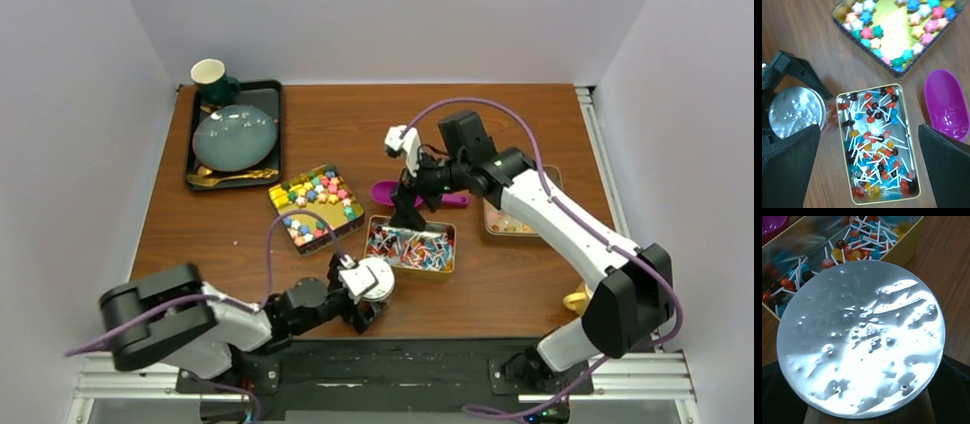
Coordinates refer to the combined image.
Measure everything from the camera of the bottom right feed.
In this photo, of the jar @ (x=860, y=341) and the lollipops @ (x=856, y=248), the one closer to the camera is the jar.
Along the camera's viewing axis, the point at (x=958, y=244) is 22.6 cm out.
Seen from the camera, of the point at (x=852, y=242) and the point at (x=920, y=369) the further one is the point at (x=852, y=242).
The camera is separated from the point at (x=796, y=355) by 7.8 cm.
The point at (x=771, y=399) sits 8.5 cm from the camera.
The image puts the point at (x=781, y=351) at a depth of 8.0 cm.
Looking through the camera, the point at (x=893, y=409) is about 6.6 cm away.
